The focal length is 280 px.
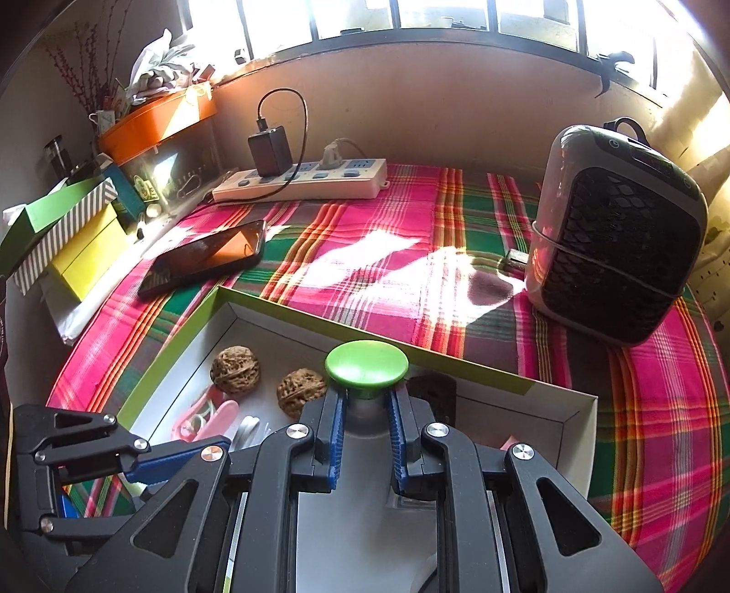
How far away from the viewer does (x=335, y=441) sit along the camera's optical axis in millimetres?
76

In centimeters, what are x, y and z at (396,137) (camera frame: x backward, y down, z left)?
(-38.2, -26.3, -5.2)

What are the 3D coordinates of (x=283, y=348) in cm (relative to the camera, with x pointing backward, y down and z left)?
(-18.0, 2.8, 5.3)

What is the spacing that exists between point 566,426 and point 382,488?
0.104 metres

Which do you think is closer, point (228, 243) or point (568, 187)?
point (568, 187)

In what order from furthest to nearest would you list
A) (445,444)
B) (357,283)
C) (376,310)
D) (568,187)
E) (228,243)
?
(228,243) → (357,283) → (376,310) → (568,187) → (445,444)

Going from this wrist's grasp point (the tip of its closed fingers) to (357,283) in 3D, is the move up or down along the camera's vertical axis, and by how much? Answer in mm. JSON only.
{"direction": "up", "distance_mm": 54}

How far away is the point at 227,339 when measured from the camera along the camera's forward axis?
19.0 cm

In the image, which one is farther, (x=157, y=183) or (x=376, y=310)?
(x=157, y=183)

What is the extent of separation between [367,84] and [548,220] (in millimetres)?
367

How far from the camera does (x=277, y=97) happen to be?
381 millimetres

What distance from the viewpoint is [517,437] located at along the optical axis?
121mm

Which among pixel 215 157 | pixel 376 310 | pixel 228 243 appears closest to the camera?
pixel 376 310

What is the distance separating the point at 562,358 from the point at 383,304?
132 mm

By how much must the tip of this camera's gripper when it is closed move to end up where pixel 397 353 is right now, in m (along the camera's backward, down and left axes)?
(0.015, -0.017, -0.013)

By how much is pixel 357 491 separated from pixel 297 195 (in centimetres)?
32.2

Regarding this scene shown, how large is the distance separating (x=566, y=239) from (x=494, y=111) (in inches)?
12.05

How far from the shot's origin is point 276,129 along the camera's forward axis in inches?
11.99

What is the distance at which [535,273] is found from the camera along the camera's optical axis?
156 mm

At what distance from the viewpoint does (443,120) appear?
337 millimetres

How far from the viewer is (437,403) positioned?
0.123 m

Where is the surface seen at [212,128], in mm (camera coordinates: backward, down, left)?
(-427, -361, 306)

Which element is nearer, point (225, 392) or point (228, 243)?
point (225, 392)

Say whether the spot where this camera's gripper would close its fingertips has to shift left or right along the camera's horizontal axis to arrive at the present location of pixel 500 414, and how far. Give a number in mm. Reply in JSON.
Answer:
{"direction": "right", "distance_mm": 73}

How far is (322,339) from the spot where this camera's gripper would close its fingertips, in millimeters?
44

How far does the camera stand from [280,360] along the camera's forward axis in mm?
174

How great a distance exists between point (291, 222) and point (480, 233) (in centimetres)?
19.8
